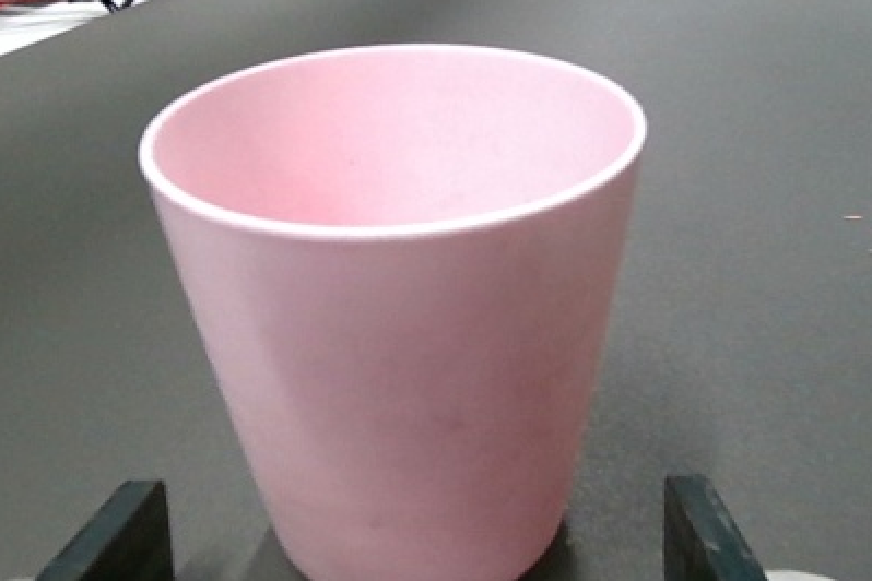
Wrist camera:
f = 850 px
Question: Next: overall length of the pink cup at pixel <398, 315>. [millimeters]
Answer: approx. 97 millimeters

Question: Jaw opening for the pink cup at pixel <398, 315>? [millimeters]
Answer: approx. 63 millimeters

Question: In this picture, how far from the camera is the pink cup at pixel <398, 315>? [millimeters]
Answer: approx. 104 millimeters

